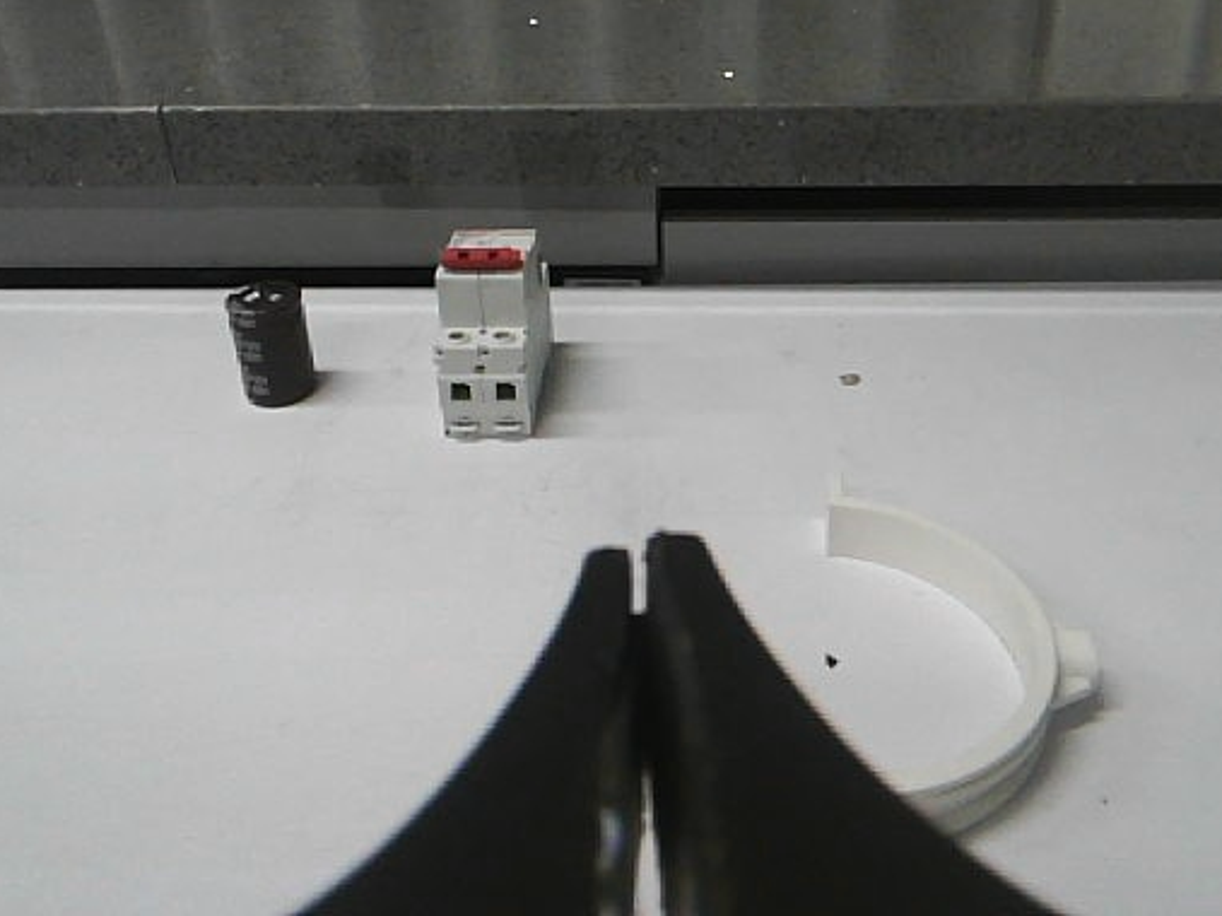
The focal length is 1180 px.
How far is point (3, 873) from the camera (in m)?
0.30
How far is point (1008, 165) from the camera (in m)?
0.53
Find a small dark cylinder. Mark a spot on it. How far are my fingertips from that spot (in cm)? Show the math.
Where the fingertips would meet: pixel (663, 635), depth ~ 11.7 cm
Small dark cylinder: pixel (268, 326), depth ~ 48.5 cm
Forward = object depth - fingertip depth = 48.5 - 11.7 = 36.8 cm
Right of the fingertips ~ -15.2 cm
Down from the fingertips ~ -2.5 cm
Distance = sqrt(forward**2 + right**2 + down**2) = sqrt(36.8**2 + (-15.2)**2 + (-2.5)**2) = 39.9 cm
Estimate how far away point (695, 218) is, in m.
0.58
